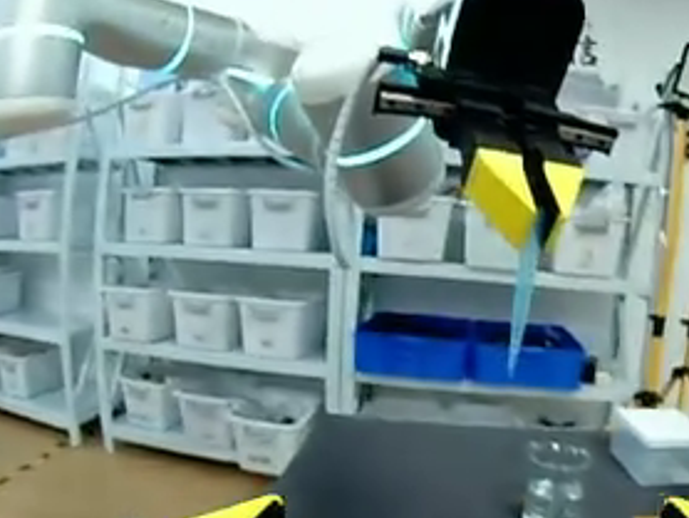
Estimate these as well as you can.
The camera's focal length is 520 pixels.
<question>Please report the distance between the lens and point (50, 291). Reply in plain English.</question>
<answer>Along the camera's viewing axis, point (50, 291) is 2.88 m out.</answer>
<question>distance from camera to point (189, 390)? Reply in plain English.</question>
<answer>The image puts point (189, 390) at a depth of 2.23 m.</answer>
<question>Range to point (92, 345)? Reply in plain English.</question>
<answer>Relative to the camera, point (92, 345) sits at a depth of 2.57 m.</answer>
